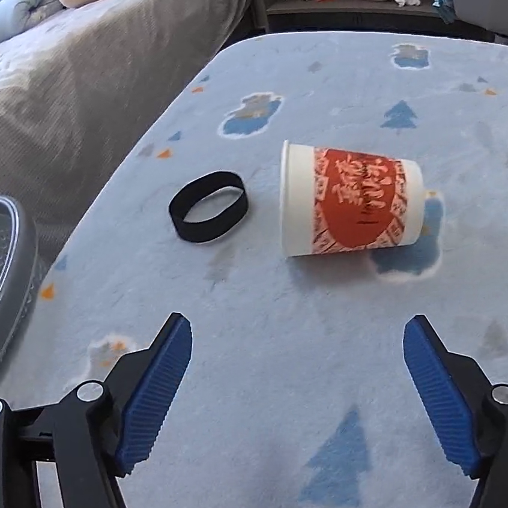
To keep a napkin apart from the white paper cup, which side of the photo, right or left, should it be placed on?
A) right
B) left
B
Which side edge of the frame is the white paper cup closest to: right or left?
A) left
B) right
B
